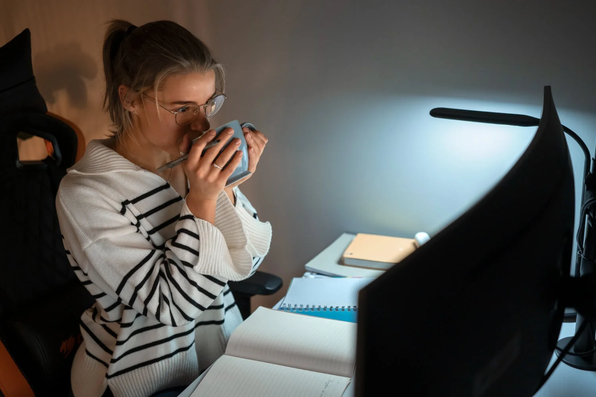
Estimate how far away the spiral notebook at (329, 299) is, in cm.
115.0
